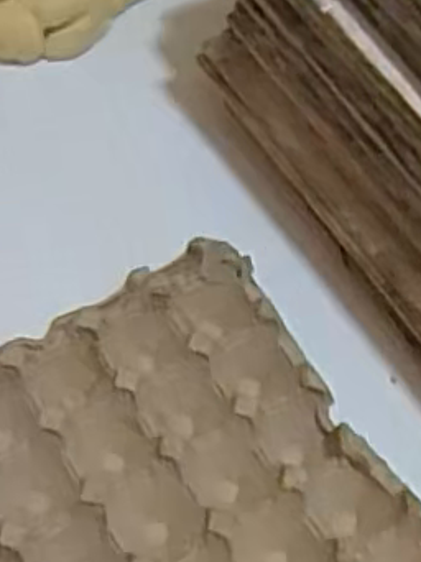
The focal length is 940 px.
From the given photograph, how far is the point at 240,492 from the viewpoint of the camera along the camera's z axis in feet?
1.866

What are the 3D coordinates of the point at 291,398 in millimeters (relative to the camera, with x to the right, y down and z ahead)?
(50, 72, 573)

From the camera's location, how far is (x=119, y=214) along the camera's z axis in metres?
1.399

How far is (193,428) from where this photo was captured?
578mm

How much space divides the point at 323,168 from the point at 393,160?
3.04 inches

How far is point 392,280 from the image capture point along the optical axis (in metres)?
0.598

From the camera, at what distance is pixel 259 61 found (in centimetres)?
64.7

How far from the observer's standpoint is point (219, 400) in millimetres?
566

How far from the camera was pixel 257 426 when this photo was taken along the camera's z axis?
0.544 metres

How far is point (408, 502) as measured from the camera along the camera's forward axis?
51.6cm

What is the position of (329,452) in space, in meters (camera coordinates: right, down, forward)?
(0.071, 0.102, 0.554)

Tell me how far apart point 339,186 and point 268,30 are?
0.358 ft

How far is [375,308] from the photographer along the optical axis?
634 millimetres

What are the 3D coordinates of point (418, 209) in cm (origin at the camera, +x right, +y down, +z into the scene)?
(11.9, -4.0, 55.7)
